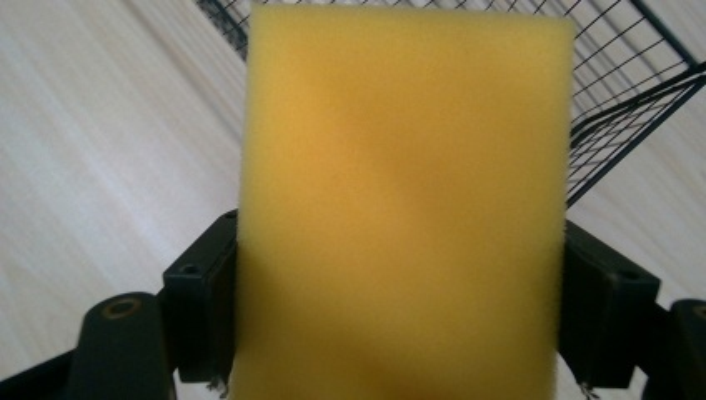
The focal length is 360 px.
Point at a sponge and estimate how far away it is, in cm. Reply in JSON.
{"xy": [403, 200], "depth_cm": 6.8}
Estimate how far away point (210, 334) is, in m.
0.065
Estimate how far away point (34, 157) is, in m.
0.215
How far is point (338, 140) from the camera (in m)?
0.067
